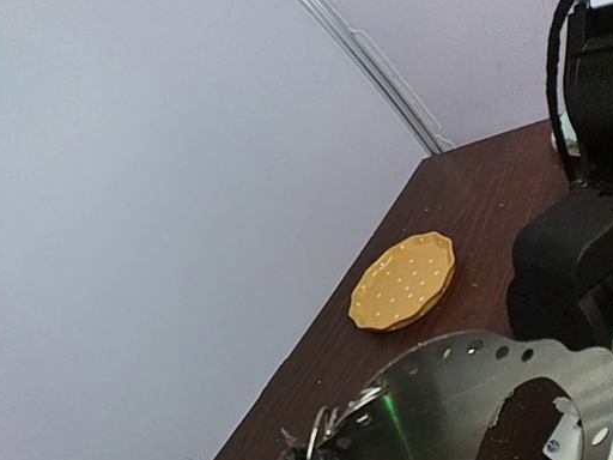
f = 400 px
Has the spot at pixel (554,225) got more than 0.081 meters of space between it and the camera?
1) Yes 2) No
Answer: 1
Which one's further back, the spot at pixel (132,291) or the spot at pixel (266,316)?
1) the spot at pixel (132,291) 2) the spot at pixel (266,316)
Answer: 2
I need to know which is nearer the camera, the spot at pixel (5,319) or the spot at pixel (441,28).
1) the spot at pixel (5,319) 2) the spot at pixel (441,28)
Answer: 1
Using depth, how far is the spot at pixel (554,225) from the spot at pixel (441,28)?
1) 0.48 meters 2) 0.76 meters 3) 1.21 meters 4) 0.30 meters
Answer: 2
In this picture, how far from the camera is the spot at pixel (513,155)?
1) 0.44 meters 2) 0.67 meters
Answer: 2
Estimate, in the real 3D scene, the distance from the spot at pixel (5,319) to the spot at pixel (517,41).
1) 3.73 meters 2) 0.53 meters 3) 1.95 meters 4) 1.02 meters
Answer: 4
